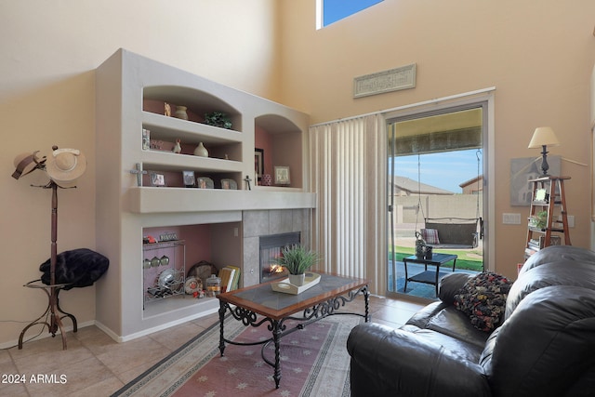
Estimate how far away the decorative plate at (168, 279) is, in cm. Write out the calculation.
Edge pixels: (157, 278), (177, 278)
Real size ≈ 24.4 cm
Apparent size = 177 - 157 = 20 px
Focal length ≈ 320 px
Depth = focal length × real size / apparent size = 320 × 24.4 / 20 = 390.4 cm
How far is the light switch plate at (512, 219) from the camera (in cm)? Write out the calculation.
Edge pixels: (502, 218), (521, 219)
Real size ≈ 20.4 cm
Apparent size = √((521 - 502)² + (219 - 218)²) = 19 px
Depth = focal length × real size / apparent size = 320 × 20.4 / 19 = 343.6 cm
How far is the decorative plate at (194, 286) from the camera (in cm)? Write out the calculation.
Edge pixels: (183, 286), (202, 286)
Real size ≈ 24.1 cm
Apparent size = 202 - 183 = 19 px
Depth = focal length × real size / apparent size = 320 × 24.1 / 19 = 405.9 cm
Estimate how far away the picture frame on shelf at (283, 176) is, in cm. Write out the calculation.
Edge pixels: (282, 166), (282, 185)
Real size ≈ 30.4 cm
Apparent size = 185 - 166 = 19 px
Depth = focal length × real size / apparent size = 320 × 30.4 / 19 = 512.0 cm
